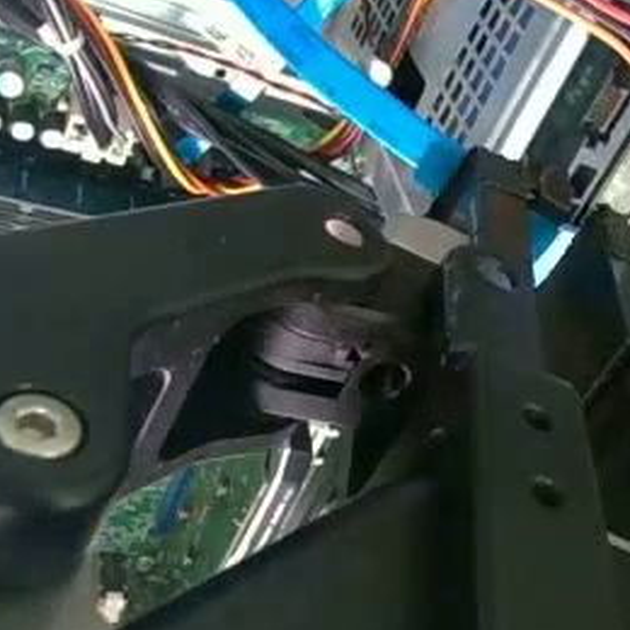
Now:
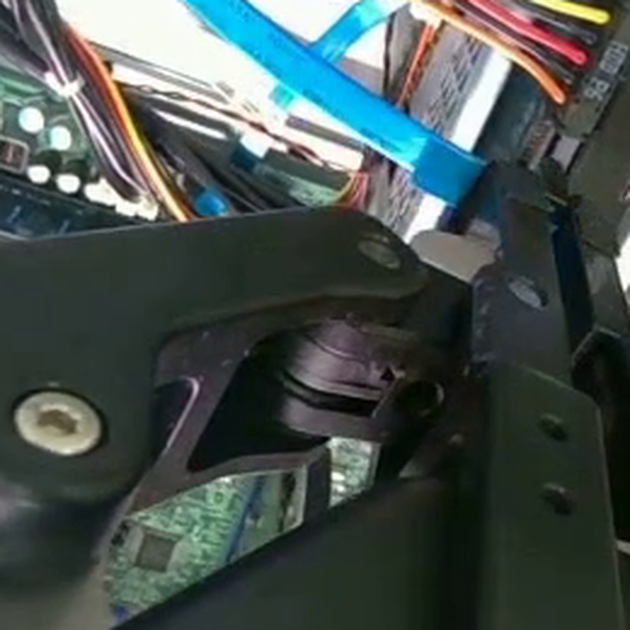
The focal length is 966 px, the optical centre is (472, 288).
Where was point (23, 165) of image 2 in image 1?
out of view
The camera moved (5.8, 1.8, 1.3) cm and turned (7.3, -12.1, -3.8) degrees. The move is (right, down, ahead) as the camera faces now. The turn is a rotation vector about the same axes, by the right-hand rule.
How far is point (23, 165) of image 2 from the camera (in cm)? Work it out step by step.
Match in image 1: out of view, so can't triangulate
Depth ~ 30.4 cm
